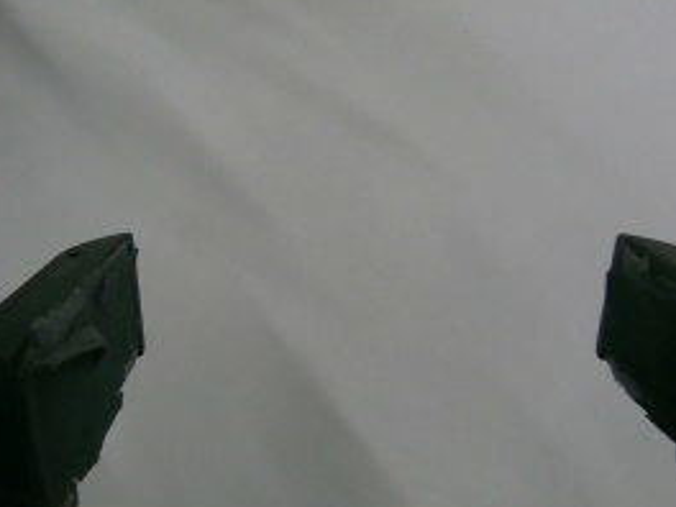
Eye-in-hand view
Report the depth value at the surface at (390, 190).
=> Around 0.201 m
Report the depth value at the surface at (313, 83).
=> Around 0.216 m
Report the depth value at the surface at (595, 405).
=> Around 0.183 m
